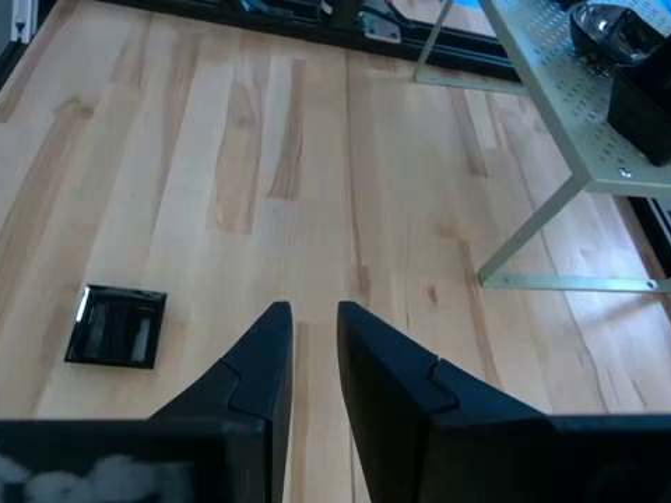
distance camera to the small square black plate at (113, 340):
0.335 metres
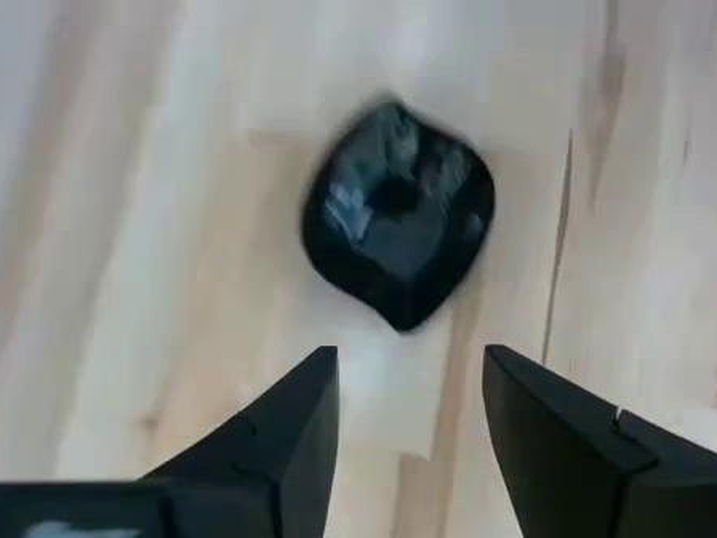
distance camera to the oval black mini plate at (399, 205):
0.224 metres
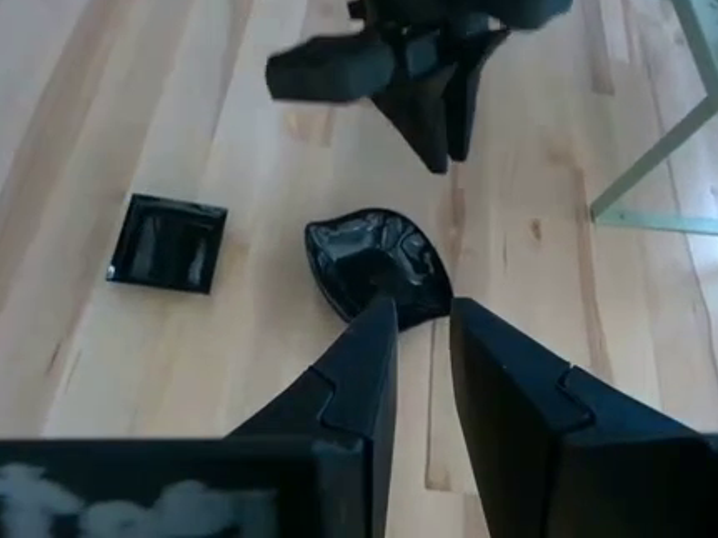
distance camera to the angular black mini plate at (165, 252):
0.347 metres
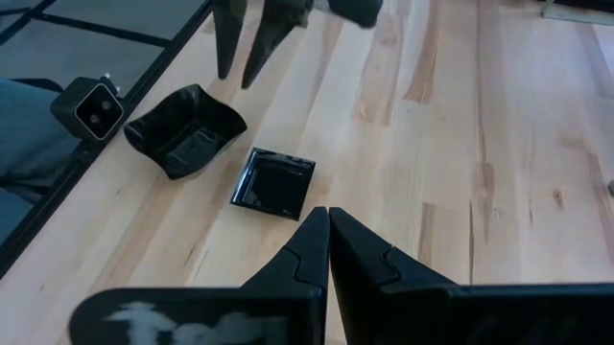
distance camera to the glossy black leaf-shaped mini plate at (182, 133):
0.322 metres
